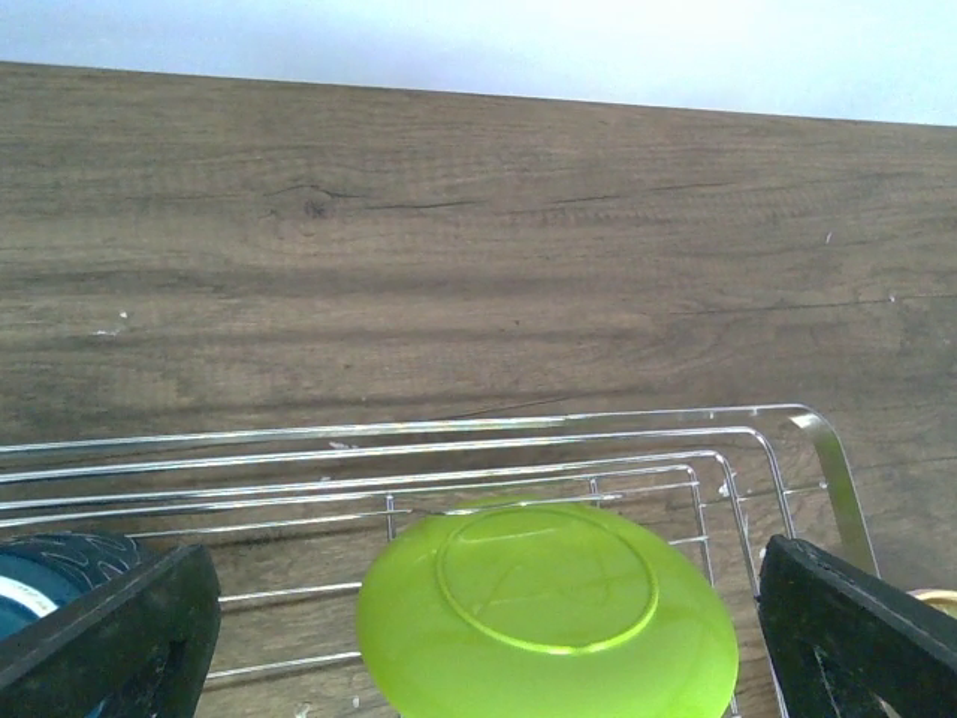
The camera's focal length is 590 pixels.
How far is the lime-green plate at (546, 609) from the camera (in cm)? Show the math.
Real size ~ 14.6 cm
Edge pixels: (358, 610), (725, 610)
Apparent size = 725 - 358 = 367 px
Depth = focal length * real size / apparent size = 590 * 14.6 / 367 = 23.5 cm
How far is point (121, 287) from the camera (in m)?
0.306
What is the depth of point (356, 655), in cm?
28.3
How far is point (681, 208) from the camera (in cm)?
42.2
